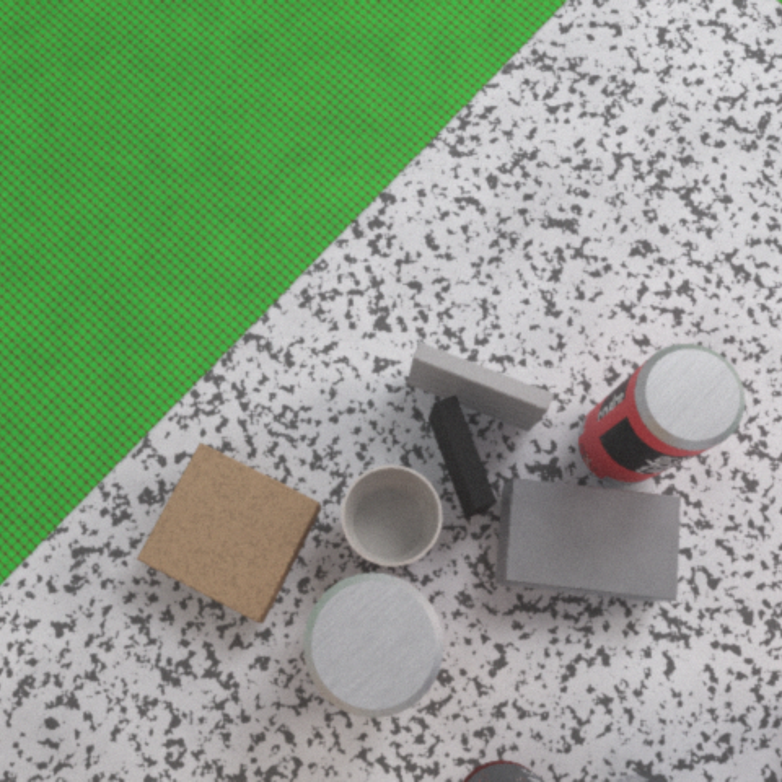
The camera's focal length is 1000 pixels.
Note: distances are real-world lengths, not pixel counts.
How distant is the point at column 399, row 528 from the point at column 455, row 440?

2.7 inches

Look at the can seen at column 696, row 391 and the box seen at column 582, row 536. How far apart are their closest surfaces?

0.3 inches

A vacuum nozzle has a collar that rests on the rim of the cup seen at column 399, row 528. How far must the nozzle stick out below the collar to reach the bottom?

1.8 inches

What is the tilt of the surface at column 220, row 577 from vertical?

90 degrees

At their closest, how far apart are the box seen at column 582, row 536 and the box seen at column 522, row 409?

1.4 inches

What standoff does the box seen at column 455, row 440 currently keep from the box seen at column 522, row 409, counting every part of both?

0.3 inches

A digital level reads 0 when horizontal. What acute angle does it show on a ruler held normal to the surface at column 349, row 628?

90 degrees

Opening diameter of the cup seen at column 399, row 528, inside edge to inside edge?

2.1 inches

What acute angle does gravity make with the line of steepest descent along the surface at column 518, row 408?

1 degree

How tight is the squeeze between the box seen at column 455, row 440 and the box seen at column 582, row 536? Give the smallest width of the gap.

0.3 inches

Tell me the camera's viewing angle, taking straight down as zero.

13 degrees

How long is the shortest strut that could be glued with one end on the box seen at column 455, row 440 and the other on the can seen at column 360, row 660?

2.3 inches

